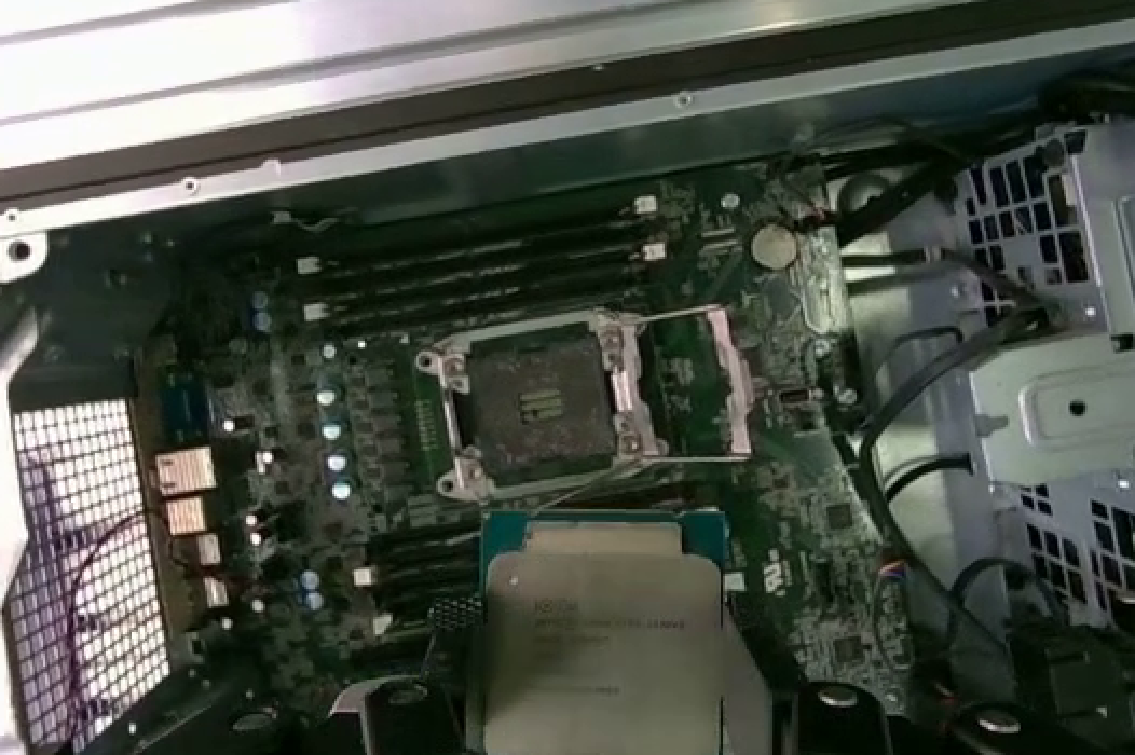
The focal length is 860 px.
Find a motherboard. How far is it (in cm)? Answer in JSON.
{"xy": [631, 346], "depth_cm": 36.9}
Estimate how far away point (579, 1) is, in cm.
40.9
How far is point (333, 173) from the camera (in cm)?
23.4
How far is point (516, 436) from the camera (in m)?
0.376
